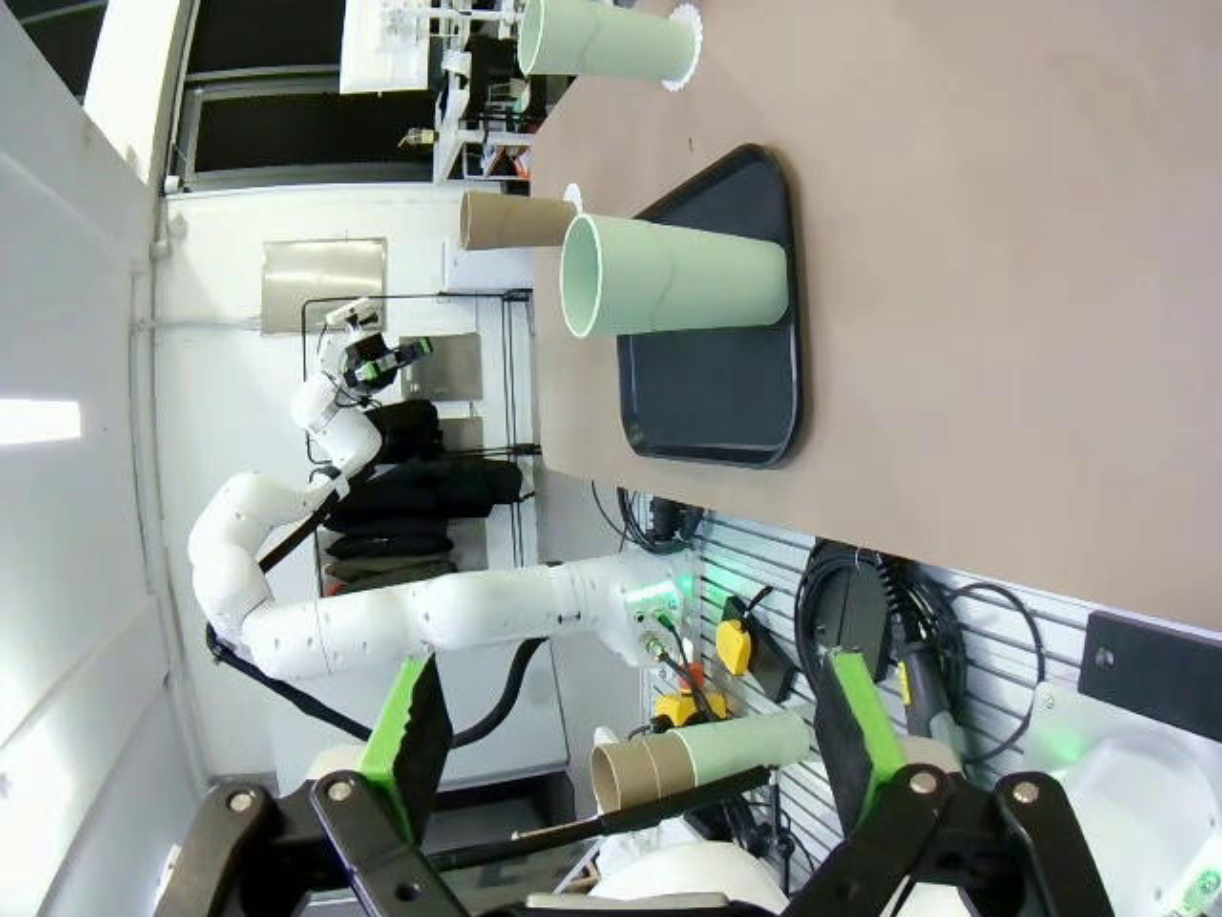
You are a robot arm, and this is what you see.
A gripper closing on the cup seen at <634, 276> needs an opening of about 7.3 cm.
